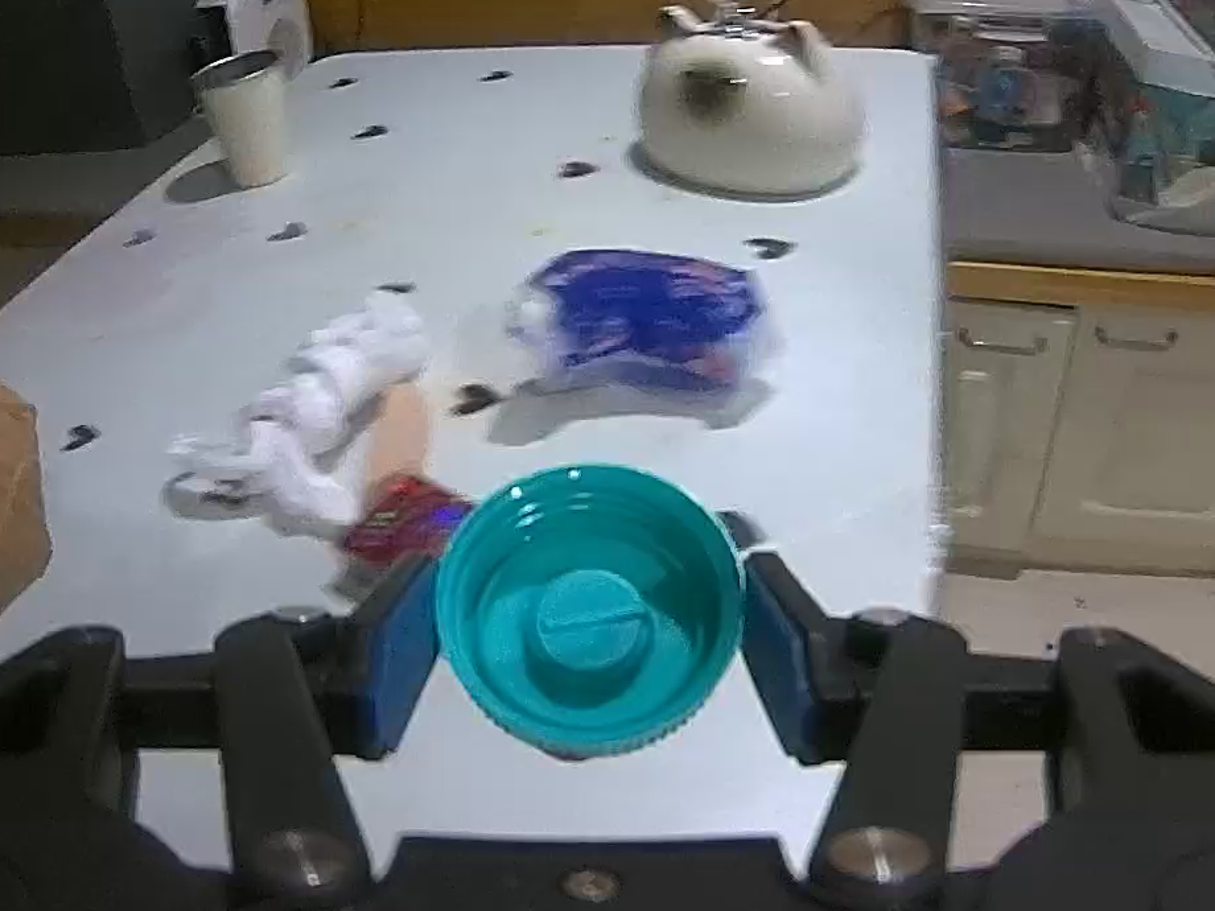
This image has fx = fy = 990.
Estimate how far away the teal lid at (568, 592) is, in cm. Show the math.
Real size ≈ 4.1 cm
Edges: (465, 519), (708, 692)
Size in pixels = √((708 - 465)² + (692 - 519)²) = 298 px
Depth = focal length · real size / size in pixels = 990 · 4.1 / 298 = 13.6 cm
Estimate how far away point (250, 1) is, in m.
1.548
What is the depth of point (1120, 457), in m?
1.138
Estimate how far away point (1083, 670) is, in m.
0.080
